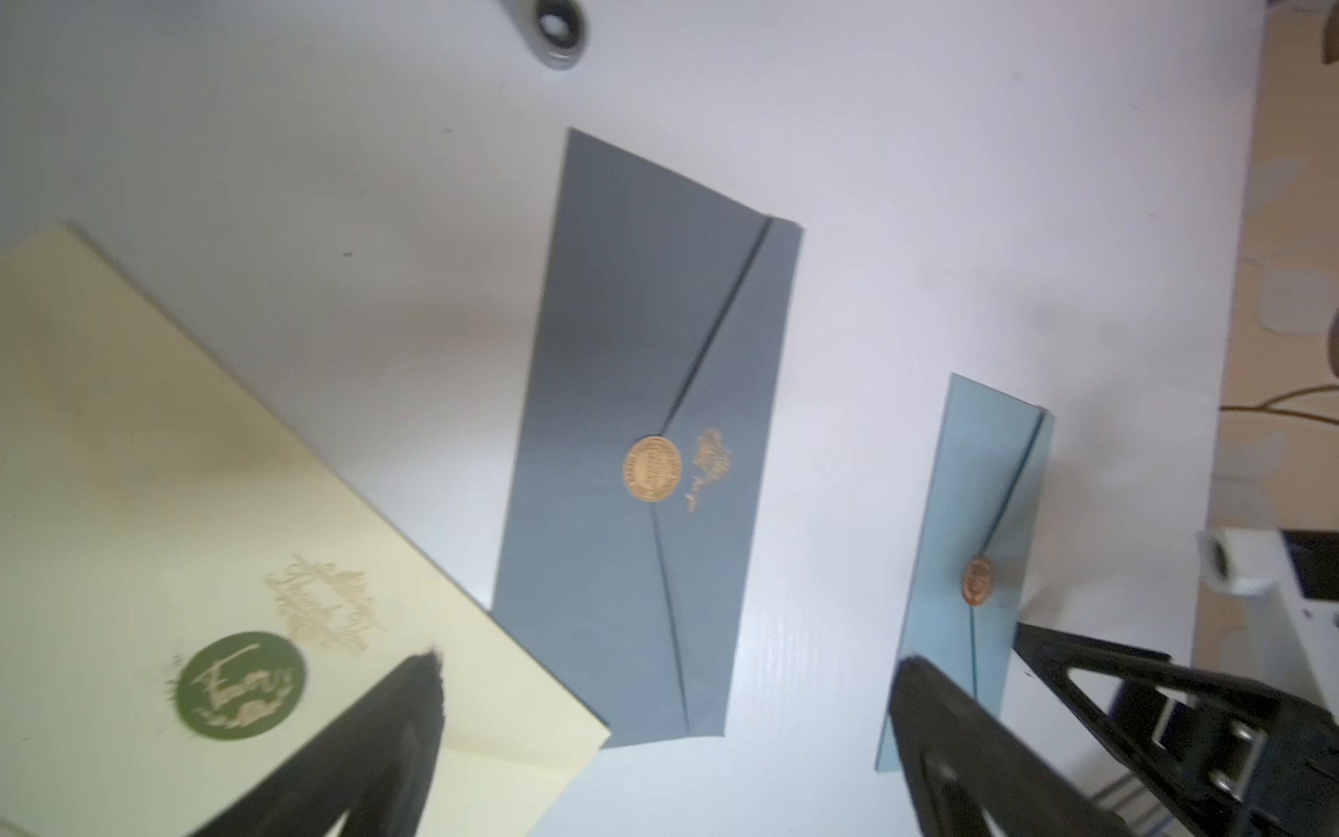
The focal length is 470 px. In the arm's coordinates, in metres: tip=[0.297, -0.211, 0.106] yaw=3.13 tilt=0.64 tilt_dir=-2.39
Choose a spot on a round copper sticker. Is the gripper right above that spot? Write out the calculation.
Round copper sticker: pixel (653, 466)
Going straight down, the gripper lands at: (550, 550)
Error right in the picture: about 0.041 m
Error up in the picture: about 0.027 m
Picture right, in the arm's axes = (cos(yaw), sin(yaw)) = (cos(3.13), sin(3.13)) = (-1.000, 0.012)
Picture up, in the arm's axes = (-sin(yaw), cos(yaw)) = (-0.012, -1.000)
Move = error right * picture right + error up * picture up = 0.041 * (-1.000, 0.012) + 0.027 * (-0.012, -1.000) = (-0.041, -0.027) m
Goal = tip + move = (0.297, -0.211) + (-0.041, -0.027) = (0.256, -0.238) m
Distance to move = sqrt((-0.041)^2 + (-0.027)^2) = 0.049 m
Lined up (within 0.02 m)? 0.049 >= 0.02, so no
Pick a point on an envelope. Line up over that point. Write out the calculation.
Envelope: pixel (667, 283)
Going straight down, the gripper lands at: (550, 550)
Error right in the picture: about 0.046 m
Error up in the picture: about 0.097 m
Picture right, in the arm's axes = (cos(yaw), sin(yaw)) = (cos(3.13), sin(3.13)) = (-1.000, 0.012)
Picture up, in the arm's axes = (-sin(yaw), cos(yaw)) = (-0.012, -1.000)
Move = error right * picture right + error up * picture up = 0.046 * (-1.000, 0.012) + 0.097 * (-0.012, -1.000) = (-0.047, -0.096) m
Goal = tip + move = (0.297, -0.211) + (-0.047, -0.096) = (0.250, -0.307) m
Distance to move = sqrt((-0.047)^2 + (-0.096)^2) = 0.107 m
Already lined up (within 0.02 m)? 0.107 >= 0.02, so no
